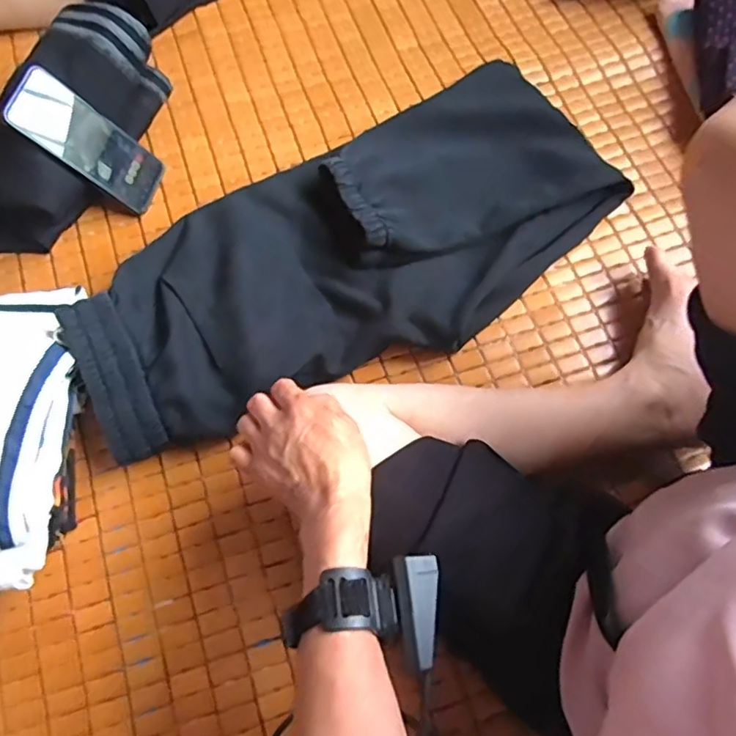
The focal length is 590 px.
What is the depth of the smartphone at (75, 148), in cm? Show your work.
Edge pixels: (15, 88), (156, 192)
True size parallel to the image plane ≈ 19.2 cm
Size in the image = √((156 − 15)² + (192 − 88)²) = 175 px
Distance = focal length × true size ÷ size in the image = 590 × 19.2 ÷ 175 = 64.7 cm
